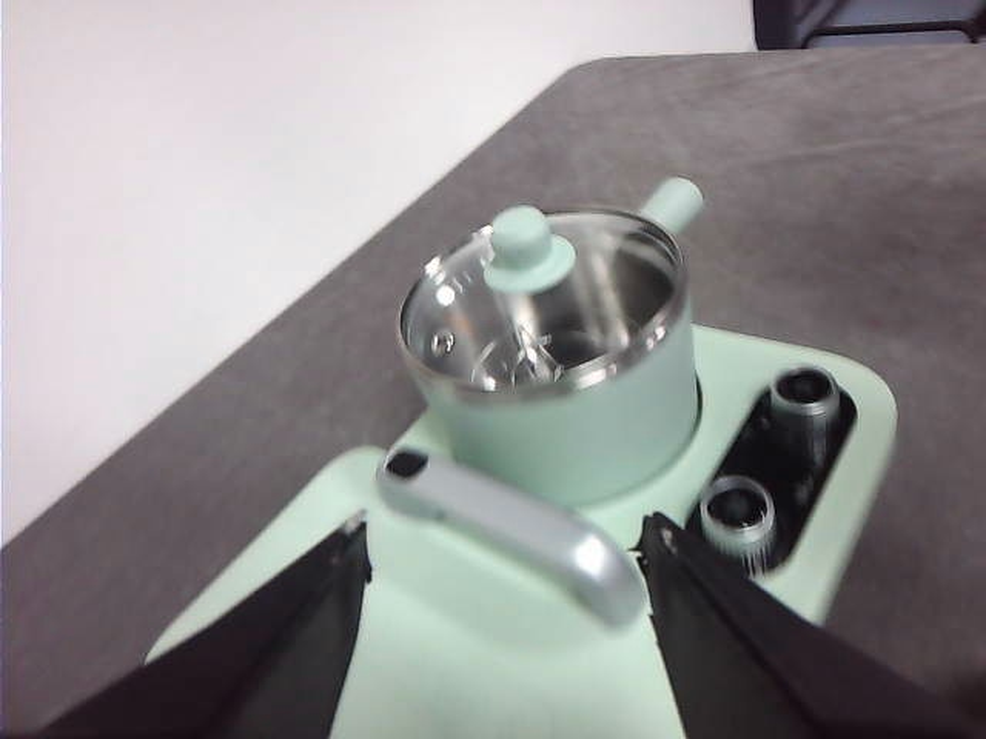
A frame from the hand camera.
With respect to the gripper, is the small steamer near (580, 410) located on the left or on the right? Going by the photo, right.
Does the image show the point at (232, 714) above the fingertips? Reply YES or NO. NO.
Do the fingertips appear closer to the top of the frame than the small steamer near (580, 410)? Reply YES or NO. NO.
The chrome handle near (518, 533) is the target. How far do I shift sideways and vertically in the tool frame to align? The gripper should go 0.5 centimetres to the right and 9.5 centimetres down.
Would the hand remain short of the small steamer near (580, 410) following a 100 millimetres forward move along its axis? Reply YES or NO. YES
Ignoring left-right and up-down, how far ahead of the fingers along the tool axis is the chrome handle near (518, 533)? 14.5 centimetres more.
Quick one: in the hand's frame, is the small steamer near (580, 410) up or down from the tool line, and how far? The TCP, moving up or down in the gripper's frame to center on the small steamer near (580, 410), needs to go 6.1 centimetres down.
